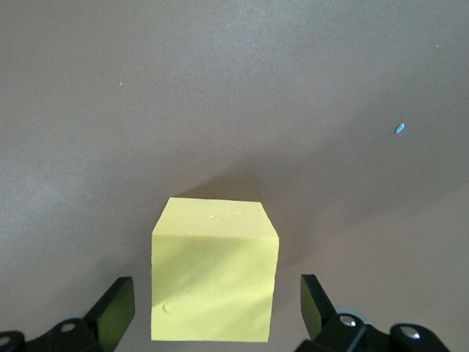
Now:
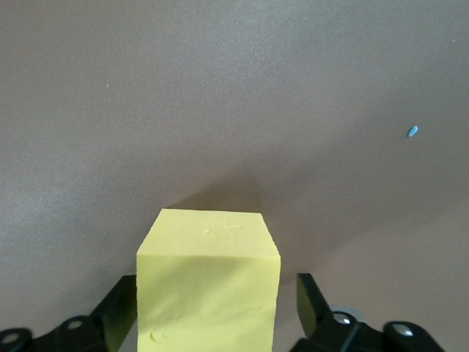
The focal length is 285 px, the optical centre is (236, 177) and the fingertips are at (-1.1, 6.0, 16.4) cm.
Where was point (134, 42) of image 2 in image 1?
[146, 44]
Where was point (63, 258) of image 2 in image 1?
[68, 249]
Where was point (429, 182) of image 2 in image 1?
[415, 174]
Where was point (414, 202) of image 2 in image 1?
[401, 193]
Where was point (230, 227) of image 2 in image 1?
[233, 213]
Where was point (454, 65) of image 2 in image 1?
[438, 68]
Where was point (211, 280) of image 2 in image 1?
[217, 258]
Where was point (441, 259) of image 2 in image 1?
[427, 245]
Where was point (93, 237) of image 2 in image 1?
[106, 224]
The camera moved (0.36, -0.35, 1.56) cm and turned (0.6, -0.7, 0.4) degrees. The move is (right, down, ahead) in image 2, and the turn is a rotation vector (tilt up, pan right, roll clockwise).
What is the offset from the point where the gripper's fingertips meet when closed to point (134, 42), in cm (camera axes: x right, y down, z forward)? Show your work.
Same point in image 1: (146, 44)
Lens distortion: small
Without the rotation = (146, 44) rotated by (-0.6, 0.7, -0.4) degrees = (149, 49)
Shift in x = 149 - 134 = 15 px
Pixels from centre = 149 - 236 = -87 px
Depth = (focal length × move right - pixels from centre × move ahead) / shift = (285 × 0.36 - (-87) × 1.56) / 15 = (102.6 - (-135.72)) / 15 = 238.32 / 15 = 15.9 cm
Right of the camera = (x - centre x) × depth / focal length = (134 - 236) × 15.9 / 285 = -5.7 cm
Down from the camera = (y - centre y) × depth / focal length = (42 - 177) × 15.9 / 285 = -7.5 cm
From the fingertips = (right, down, depth) - fingertips = (-5.7, -7.5, 15.9) - (-1.1, 6.0, 16.4) = (-4.6, -13.5, -0.5) cm
Between the fingers? no
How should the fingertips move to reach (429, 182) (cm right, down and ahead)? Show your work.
Same point in image 1: (415, 174)
Lens distortion: small
Without the rotation = (415, 174) rotated by (-0.6, 0.7, -0.4) degrees = (420, 176)
Shift in x = 420 - 429 = -9 px, too small to triangulate
Depth ≈ 18.1 cm
Right of the camera ≈ 12.5 cm
Down from the camera ≈ 0.3 cm
From the fingertips = (right, down, depth) - fingertips = (12.5, 0.3, 18.1) - (-1.1, 6.0, 16.4) = (13.6, -5.7, 1.7) cm
Between the fingers? no
